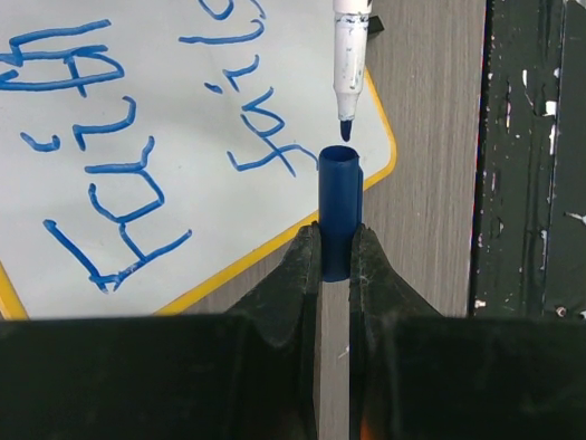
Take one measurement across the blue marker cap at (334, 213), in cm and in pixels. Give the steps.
Real size: about 1.2 cm
Edge pixels: (319, 213), (361, 213)
Size in the image = 361 - 319 = 42 px
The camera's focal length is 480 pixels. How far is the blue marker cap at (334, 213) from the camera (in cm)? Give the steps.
Distance from the camera = focal length * real size / size in the image = 480 * 1.2 / 42 = 13.7 cm
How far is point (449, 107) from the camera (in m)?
0.404
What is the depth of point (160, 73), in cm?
24.1
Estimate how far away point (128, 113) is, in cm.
22.4
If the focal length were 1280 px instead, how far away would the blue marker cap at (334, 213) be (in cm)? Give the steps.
Distance from the camera = focal length * real size / size in the image = 1280 * 1.2 / 42 = 36.6 cm
